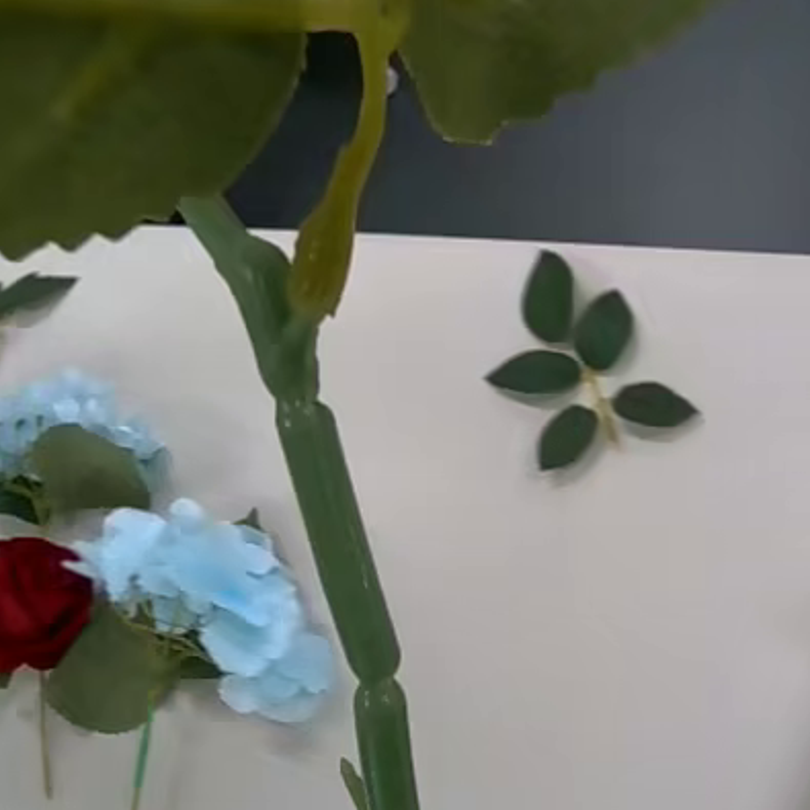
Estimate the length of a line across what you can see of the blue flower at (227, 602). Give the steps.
Real span ≈ 15.6 cm
Edges: (122, 509), (326, 690)
Apparent span = sqrt((326 - 122)^2 + (690 - 509)^2) = 273 px
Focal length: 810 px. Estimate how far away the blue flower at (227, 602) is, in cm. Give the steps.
Distance from the camera = focal length * real span / apparent span = 810 * 15.6 / 273 = 46.3 cm
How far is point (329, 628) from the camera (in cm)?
47.4
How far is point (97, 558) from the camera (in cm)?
49.0
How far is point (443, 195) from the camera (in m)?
1.698
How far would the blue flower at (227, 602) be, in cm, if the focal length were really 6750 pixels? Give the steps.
Distance from the camera = focal length * real span / apparent span = 6750 * 15.6 / 273 = 385.7 cm
